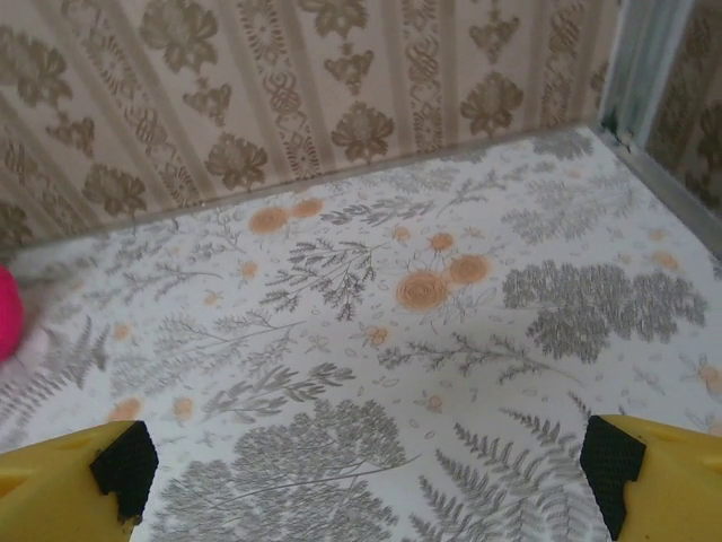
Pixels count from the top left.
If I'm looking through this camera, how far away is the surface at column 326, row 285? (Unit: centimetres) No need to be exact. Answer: 37
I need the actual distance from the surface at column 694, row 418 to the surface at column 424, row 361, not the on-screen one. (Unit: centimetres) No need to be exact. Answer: 16
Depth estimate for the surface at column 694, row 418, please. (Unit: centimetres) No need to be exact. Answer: 25
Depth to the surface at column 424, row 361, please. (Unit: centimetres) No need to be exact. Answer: 30
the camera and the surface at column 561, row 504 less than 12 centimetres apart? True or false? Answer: False.
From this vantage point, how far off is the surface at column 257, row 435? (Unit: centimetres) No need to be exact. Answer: 29
